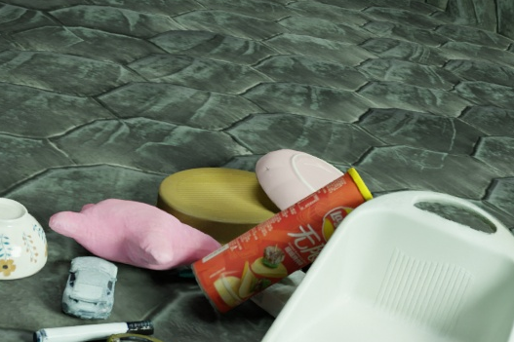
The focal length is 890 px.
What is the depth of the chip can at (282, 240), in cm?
100.8
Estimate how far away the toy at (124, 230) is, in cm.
107.6
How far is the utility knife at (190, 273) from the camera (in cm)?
108.0
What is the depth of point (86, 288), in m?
0.973
